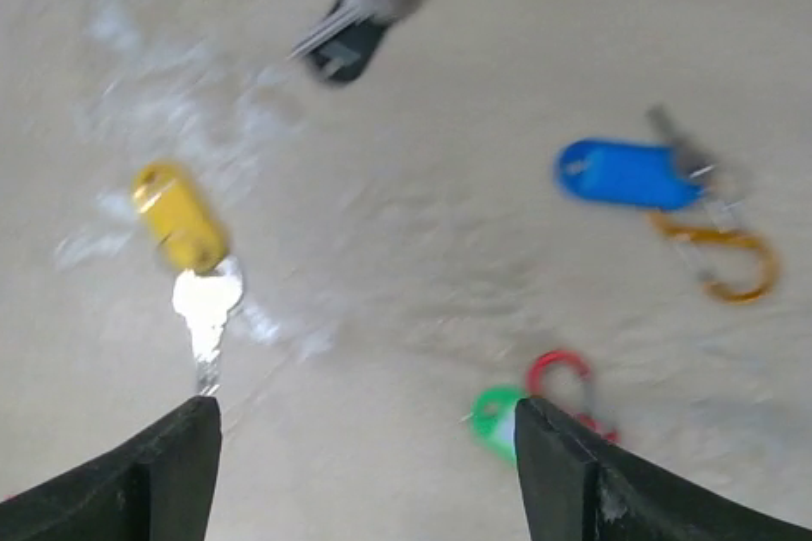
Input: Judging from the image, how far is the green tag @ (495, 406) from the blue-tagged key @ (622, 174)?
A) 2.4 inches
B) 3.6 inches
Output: B)
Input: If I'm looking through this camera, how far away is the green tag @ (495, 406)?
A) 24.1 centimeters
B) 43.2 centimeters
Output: A)
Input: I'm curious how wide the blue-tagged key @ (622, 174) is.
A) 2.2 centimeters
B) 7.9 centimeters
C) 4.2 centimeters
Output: A)
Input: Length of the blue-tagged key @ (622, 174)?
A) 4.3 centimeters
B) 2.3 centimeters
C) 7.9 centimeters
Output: A)
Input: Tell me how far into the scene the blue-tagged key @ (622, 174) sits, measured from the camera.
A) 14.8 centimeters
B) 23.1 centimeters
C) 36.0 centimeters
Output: B)
